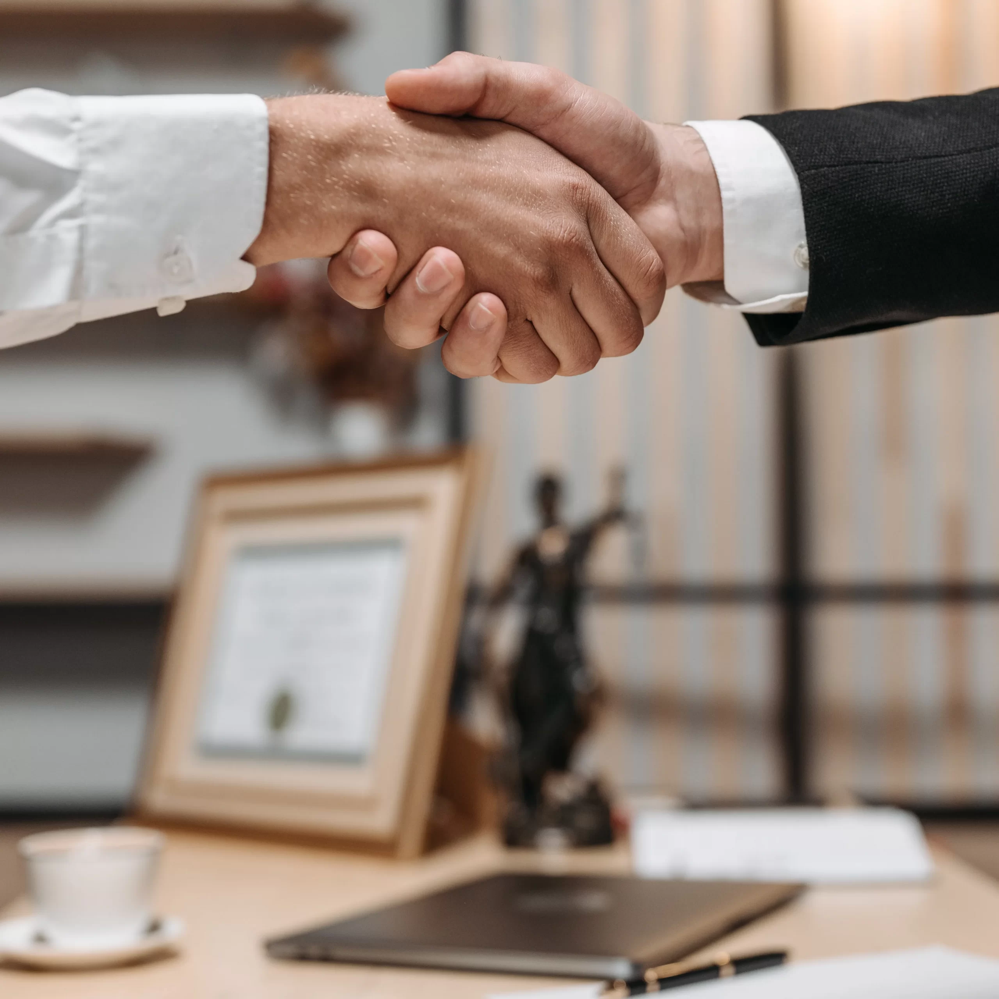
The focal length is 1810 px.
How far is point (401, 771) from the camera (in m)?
1.45
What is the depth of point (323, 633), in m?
1.59
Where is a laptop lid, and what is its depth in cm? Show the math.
Pixel: (541, 926)
Edges: (266, 946), (801, 886)
Size in the image = sqrt((801 - 266)**2 + (946 - 886)**2) = 538 px
Actual size ~ 34.0 cm
Distance from the camera = focal length * actual size / size in the image = 1810 * 34.0 / 538 = 114.4 cm
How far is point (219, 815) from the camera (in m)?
1.57
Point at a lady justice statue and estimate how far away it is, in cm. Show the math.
Pixel: (551, 678)
Edges: (548, 837), (557, 480)
Size in the image = sqrt((557 - 548)**2 + (837 - 480)**2) = 357 px
Actual size ~ 30.5 cm
Distance from the camera = focal length * actual size / size in the image = 1810 * 30.5 / 357 = 154.6 cm
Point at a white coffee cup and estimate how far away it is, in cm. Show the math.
Pixel: (92, 884)
Edges: (31, 895), (155, 872)
Size in the image = sqrt((155 - 31)**2 + (895 - 872)**2) = 126 px
Actual size ~ 7.9 cm
Distance from the camera = focal length * actual size / size in the image = 1810 * 7.9 / 126 = 113.5 cm
